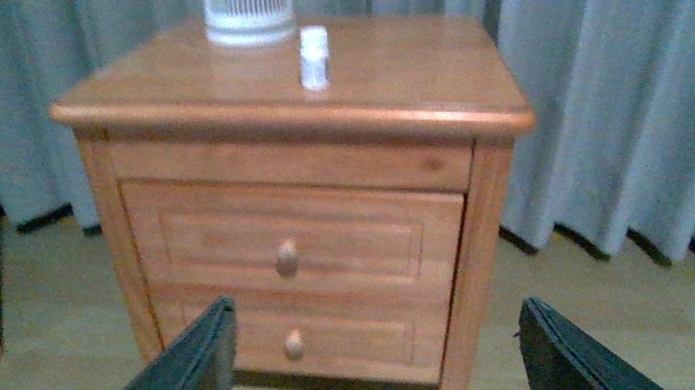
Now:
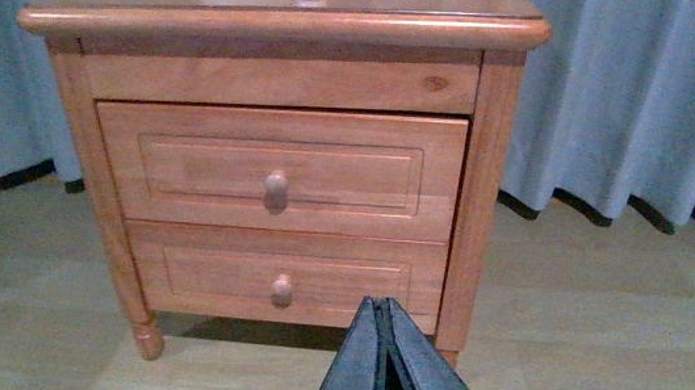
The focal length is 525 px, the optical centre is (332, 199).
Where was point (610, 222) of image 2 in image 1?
[608, 258]
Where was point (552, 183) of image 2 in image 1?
[551, 220]
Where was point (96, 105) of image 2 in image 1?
[120, 184]
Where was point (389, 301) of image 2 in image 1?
on the gripper
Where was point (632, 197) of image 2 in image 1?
[630, 231]
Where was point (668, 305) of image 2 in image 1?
[665, 342]
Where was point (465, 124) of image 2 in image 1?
[461, 200]
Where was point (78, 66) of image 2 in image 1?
[103, 152]
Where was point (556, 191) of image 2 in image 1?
[556, 226]
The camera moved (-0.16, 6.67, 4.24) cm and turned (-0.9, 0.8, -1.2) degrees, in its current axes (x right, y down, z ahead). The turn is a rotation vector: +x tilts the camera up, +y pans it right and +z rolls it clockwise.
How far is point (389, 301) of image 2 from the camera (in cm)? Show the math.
Match in image 1: it moves with the camera, so can't triangulate
Estimated depth ≈ 9.7 cm
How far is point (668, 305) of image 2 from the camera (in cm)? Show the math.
Match in image 1: (665, 342)
Lens distortion: small
With the camera's turn undone = (665, 342) rotated by (0.9, -0.8, 1.2) degrees = (651, 339)
Parallax in y = 339 − 305 = 34 px
Pixels from centre = 339 − 199 = 140 px
Depth = (focal length × move down − pixels from centre × move ahead) ÷ parallax = (525 × 6.67 − 140 × 4.24) ÷ 34 = (3501.75 − 593.6) ÷ 34 = 2908.15 ÷ 34 = 85.5 cm
